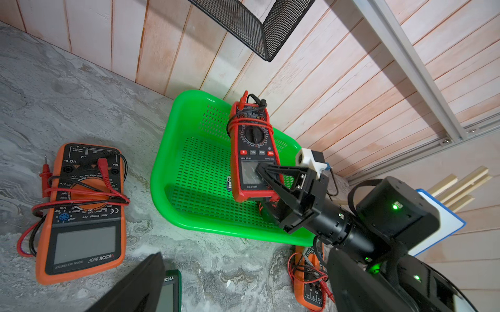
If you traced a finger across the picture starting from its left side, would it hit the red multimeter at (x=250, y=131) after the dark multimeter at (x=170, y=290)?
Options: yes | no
yes
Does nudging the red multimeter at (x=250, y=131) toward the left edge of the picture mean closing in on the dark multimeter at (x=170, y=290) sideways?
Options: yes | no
yes
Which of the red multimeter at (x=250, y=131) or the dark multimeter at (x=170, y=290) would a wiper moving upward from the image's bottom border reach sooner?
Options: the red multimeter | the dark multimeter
the dark multimeter
